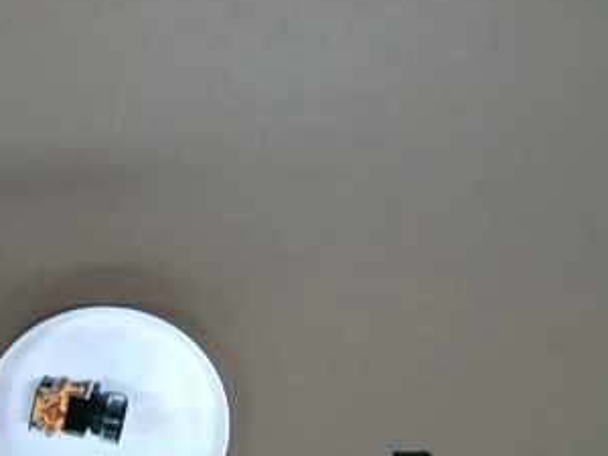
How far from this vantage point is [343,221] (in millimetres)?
596

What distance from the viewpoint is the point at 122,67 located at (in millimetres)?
548

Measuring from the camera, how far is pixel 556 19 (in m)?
0.60

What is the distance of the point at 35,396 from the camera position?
56.0cm

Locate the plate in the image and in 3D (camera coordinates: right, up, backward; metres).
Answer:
(167, 373), at (-0.103, -0.109, -0.586)

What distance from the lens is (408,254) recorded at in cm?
61.0

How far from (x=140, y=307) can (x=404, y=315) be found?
200mm

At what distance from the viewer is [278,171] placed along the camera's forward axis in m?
0.58

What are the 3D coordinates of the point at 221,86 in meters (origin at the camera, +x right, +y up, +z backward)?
(-0.060, 0.103, -0.563)

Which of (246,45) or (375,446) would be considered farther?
(375,446)

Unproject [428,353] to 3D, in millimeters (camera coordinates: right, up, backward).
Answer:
(94, -96, -626)

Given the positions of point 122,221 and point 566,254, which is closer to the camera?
point 122,221

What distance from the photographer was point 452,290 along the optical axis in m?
0.62

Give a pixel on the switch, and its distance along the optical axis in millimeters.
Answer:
(80, 410), 553 millimeters

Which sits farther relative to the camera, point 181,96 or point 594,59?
point 594,59

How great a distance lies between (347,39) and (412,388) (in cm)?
27.1

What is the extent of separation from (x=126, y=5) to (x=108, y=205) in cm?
14.5

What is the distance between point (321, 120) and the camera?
0.58 metres

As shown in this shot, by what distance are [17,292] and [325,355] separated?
0.775ft
